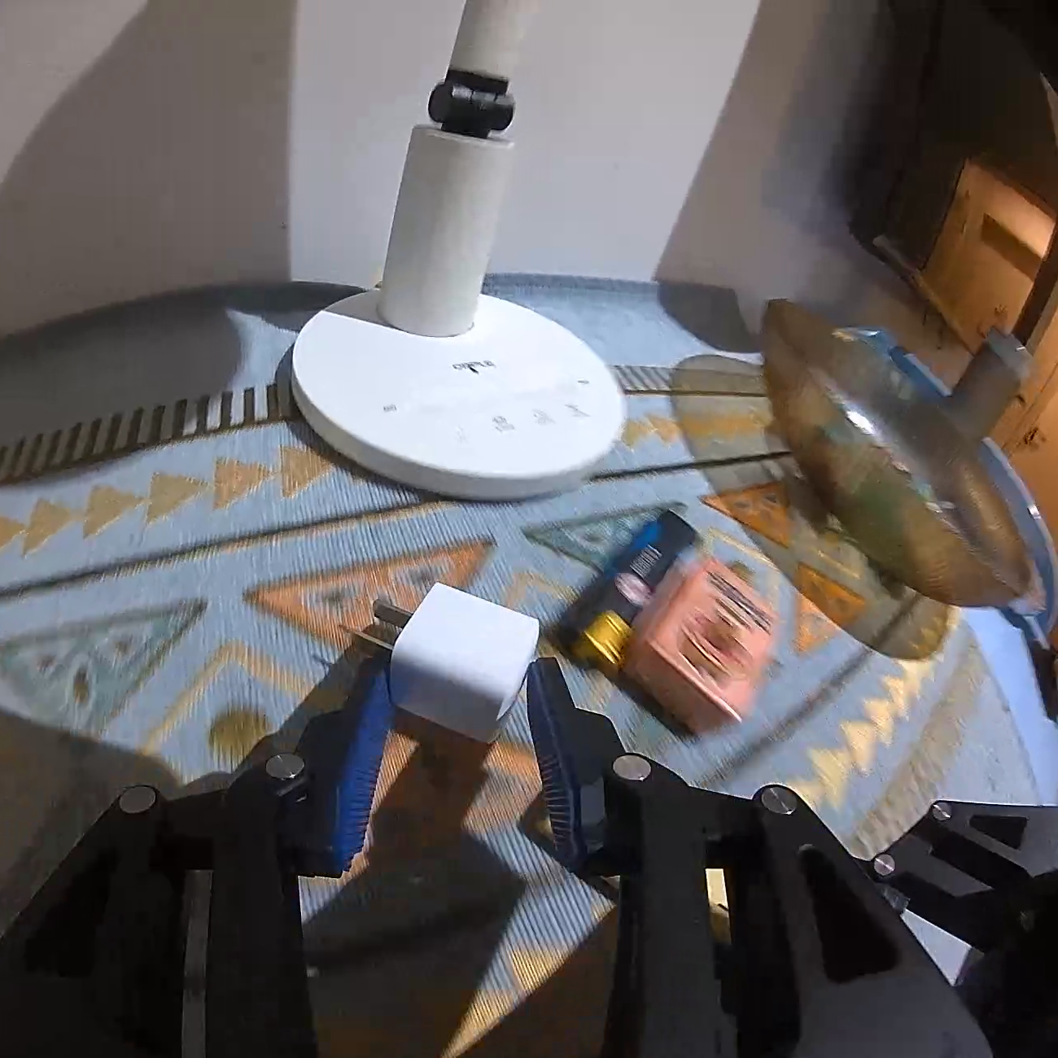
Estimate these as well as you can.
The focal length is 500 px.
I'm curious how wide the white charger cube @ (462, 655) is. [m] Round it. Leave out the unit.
0.03

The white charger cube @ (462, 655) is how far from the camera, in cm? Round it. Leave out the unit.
11

